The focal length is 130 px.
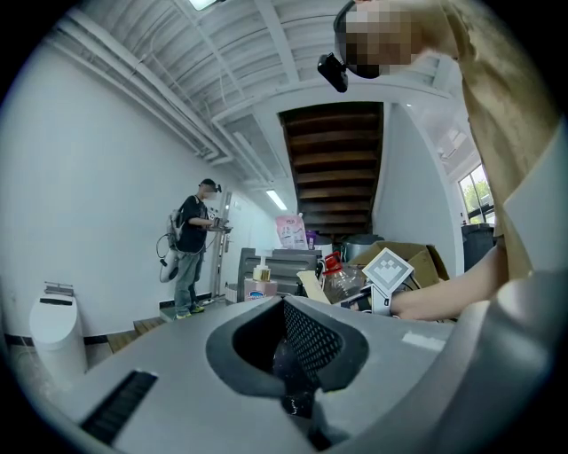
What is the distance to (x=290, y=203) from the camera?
4.003m

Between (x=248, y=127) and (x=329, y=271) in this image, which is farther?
(x=248, y=127)

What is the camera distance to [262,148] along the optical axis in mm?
2157

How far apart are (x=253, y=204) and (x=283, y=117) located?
223.4 centimetres

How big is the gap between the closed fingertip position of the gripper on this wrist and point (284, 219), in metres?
0.815

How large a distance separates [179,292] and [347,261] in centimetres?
204.3

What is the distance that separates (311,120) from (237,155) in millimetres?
1331

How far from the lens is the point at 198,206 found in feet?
4.471

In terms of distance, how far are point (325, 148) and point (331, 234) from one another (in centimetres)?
161.3

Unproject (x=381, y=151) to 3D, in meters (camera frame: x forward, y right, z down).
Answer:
(1.424, 1.281, -1.031)

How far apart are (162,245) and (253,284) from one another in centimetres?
183.9

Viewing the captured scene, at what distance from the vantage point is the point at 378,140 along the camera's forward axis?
135.7 centimetres

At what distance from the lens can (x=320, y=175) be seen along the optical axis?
1.928m

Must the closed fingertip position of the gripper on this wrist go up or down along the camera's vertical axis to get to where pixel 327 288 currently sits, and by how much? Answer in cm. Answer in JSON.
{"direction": "down", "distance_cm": 30.9}

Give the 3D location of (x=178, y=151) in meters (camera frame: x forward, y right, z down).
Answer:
(1.462, -1.543, -1.107)

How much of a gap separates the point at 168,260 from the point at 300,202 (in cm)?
211.1

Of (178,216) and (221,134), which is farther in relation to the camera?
(221,134)

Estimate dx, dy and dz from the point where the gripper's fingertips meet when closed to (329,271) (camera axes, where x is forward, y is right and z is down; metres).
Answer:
(0.578, 0.231, 0.188)

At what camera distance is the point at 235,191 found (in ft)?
8.879

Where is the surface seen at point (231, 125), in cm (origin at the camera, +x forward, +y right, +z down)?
(163.8, -82.2, -154.4)

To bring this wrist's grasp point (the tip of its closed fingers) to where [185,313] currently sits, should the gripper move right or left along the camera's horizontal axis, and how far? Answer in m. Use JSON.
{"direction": "left", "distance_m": 1.128}

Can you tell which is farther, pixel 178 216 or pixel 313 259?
pixel 178 216

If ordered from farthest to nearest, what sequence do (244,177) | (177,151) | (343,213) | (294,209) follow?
(294,209)
(244,177)
(343,213)
(177,151)

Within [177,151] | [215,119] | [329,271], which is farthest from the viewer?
[177,151]

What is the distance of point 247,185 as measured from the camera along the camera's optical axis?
3.086m

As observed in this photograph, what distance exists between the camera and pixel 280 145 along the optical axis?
183.0 cm

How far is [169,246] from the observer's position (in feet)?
3.855
